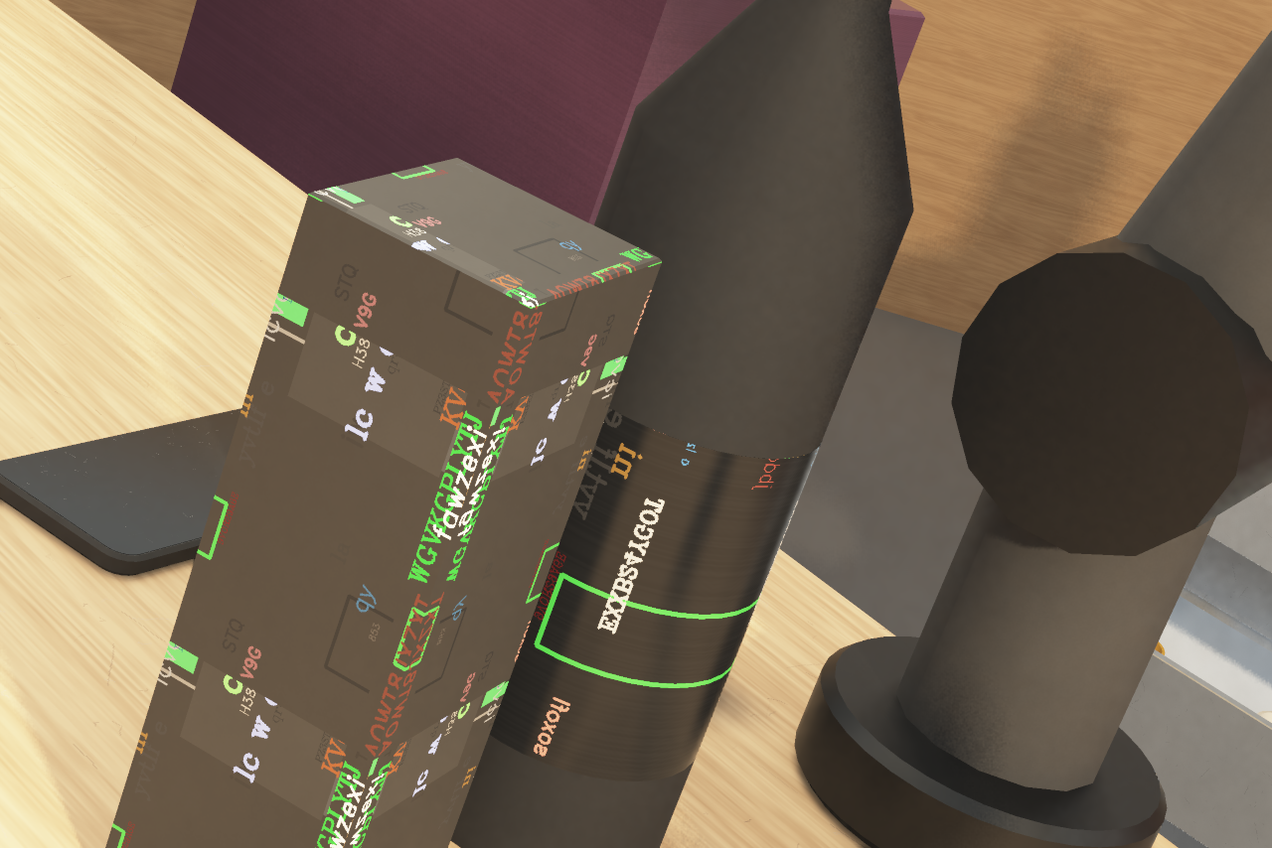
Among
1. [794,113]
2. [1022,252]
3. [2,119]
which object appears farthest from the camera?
[1022,252]

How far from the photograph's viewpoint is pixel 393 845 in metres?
0.769

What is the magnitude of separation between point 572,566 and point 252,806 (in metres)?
0.128

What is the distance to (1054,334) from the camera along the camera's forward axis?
88.6 cm

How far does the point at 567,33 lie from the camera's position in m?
2.317

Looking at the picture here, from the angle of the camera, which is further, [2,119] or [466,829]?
[2,119]

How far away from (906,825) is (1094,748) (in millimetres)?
75

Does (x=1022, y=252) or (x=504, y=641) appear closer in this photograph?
(x=504, y=641)

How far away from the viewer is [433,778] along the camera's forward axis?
773 mm

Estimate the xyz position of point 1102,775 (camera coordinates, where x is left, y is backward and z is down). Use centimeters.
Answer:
(-16.7, -97.5, 12.5)

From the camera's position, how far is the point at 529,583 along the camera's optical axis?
76.9 centimetres

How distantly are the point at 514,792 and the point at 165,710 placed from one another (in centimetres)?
13.4

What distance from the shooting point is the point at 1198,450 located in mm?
868

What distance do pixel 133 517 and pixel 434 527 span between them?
0.292m

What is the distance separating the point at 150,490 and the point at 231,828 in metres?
0.263

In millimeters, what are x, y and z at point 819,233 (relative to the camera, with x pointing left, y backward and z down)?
(-52, -774, -54)

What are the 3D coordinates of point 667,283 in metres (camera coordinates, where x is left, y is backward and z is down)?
(-0.009, -0.784, -0.040)

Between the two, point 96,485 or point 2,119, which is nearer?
point 96,485

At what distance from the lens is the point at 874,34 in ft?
2.562

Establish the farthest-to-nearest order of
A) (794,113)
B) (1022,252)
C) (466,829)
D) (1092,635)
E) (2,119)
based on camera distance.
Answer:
(1022,252) > (2,119) > (1092,635) > (466,829) > (794,113)

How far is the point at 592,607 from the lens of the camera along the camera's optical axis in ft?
2.683

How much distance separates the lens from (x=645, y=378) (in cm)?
79.3

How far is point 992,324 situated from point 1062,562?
86 millimetres
